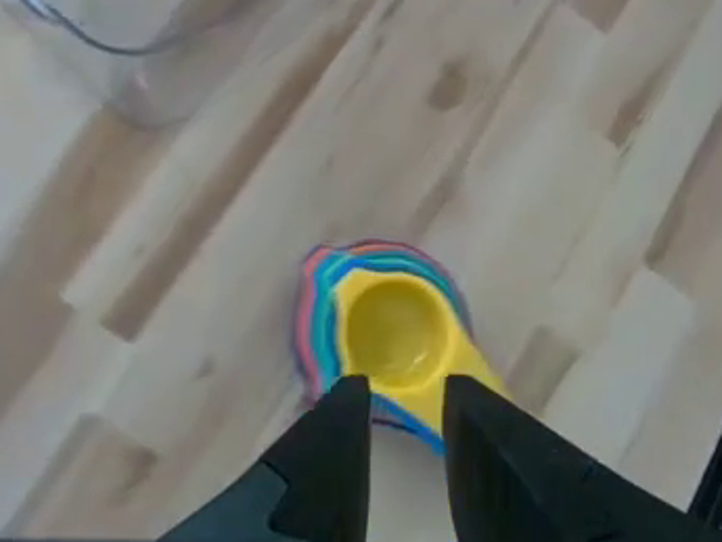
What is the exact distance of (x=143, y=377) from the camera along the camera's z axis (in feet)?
1.129

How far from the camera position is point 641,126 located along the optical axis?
435mm

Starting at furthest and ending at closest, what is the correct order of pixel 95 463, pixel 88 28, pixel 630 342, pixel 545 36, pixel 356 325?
pixel 545 36
pixel 630 342
pixel 88 28
pixel 95 463
pixel 356 325

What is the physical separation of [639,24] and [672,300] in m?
0.183

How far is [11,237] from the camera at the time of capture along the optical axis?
34.3 centimetres

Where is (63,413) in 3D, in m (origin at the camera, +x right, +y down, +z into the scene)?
(-0.148, 0.071, 0.333)

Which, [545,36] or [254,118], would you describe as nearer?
[254,118]

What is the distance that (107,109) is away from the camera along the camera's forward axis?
1.199 ft

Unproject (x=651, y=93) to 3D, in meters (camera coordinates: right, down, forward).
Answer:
(0.187, -0.114, 0.441)

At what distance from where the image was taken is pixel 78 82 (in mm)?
364

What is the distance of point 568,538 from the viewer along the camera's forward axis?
0.196ft

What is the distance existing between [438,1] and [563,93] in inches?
3.80

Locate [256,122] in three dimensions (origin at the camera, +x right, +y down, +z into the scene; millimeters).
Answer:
(-59, -83, 382)

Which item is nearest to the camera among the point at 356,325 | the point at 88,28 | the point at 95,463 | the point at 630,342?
the point at 356,325

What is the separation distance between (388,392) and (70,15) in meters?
0.268

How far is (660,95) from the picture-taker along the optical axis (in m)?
0.442

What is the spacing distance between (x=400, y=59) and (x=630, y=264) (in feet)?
0.612

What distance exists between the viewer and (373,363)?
301mm

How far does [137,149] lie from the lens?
14.36 inches

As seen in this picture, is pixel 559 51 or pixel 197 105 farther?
pixel 559 51

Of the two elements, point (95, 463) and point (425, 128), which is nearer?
point (95, 463)

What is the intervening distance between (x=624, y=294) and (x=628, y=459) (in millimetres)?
97

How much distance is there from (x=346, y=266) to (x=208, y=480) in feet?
0.441
